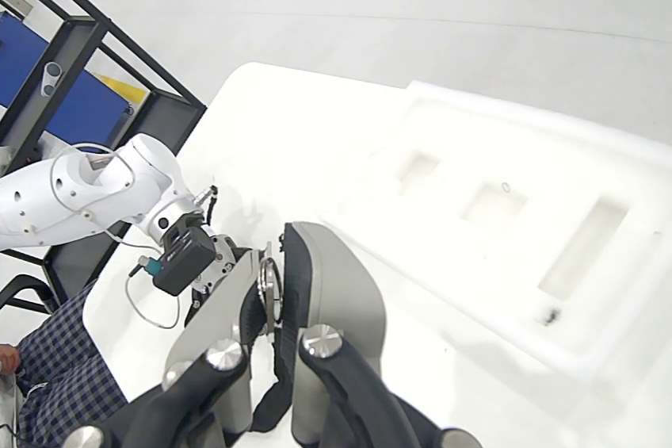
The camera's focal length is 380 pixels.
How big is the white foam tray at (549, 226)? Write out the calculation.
True span: about 30.2 cm
Opposite edges: (398, 117), (660, 281)
Span in pixels = sqrt((660 - 398)^2 + (281 - 117)^2) = 309 px
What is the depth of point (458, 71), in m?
1.176
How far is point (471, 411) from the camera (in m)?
0.342
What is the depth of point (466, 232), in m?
0.372
